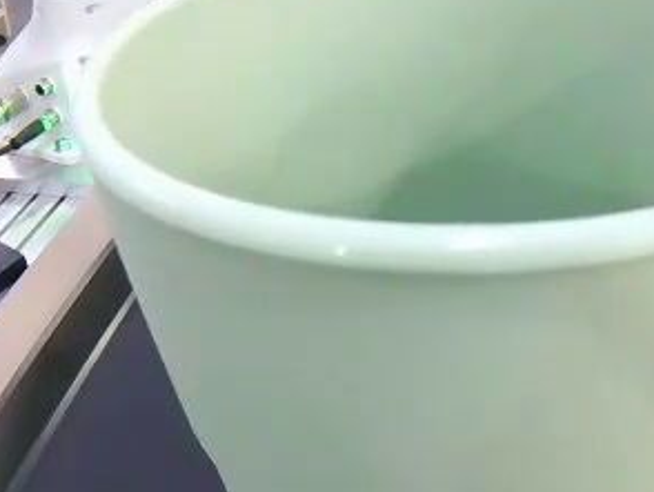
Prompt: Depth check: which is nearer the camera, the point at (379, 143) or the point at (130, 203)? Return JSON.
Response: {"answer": "point at (130, 203)"}

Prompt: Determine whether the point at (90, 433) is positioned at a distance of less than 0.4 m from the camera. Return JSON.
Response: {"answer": true}

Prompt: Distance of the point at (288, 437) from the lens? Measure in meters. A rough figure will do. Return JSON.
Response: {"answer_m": 0.07}

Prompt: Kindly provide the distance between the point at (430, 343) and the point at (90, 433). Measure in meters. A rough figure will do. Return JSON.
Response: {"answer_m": 0.22}

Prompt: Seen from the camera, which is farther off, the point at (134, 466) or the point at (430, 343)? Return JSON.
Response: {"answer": "point at (134, 466)"}

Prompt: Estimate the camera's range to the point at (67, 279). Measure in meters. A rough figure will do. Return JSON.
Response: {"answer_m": 0.32}

